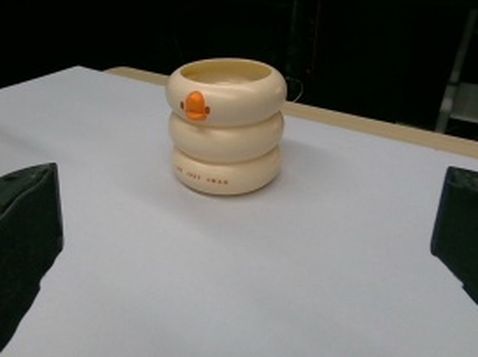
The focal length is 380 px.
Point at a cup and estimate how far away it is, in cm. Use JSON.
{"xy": [224, 91], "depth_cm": 28.4}
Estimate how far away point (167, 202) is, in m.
0.33
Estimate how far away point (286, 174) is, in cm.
35.9
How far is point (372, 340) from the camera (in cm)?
20.4
